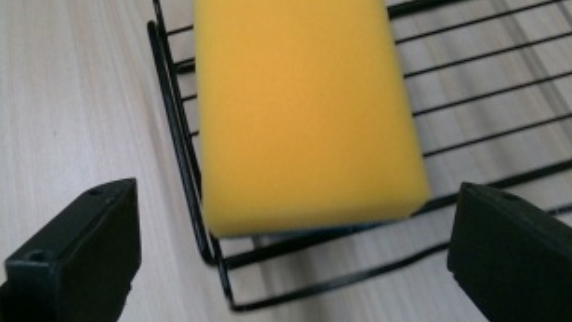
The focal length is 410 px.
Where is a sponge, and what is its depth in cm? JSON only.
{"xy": [312, 161], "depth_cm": 12.3}
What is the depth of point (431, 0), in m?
0.219
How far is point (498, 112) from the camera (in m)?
0.198
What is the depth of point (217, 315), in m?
0.176
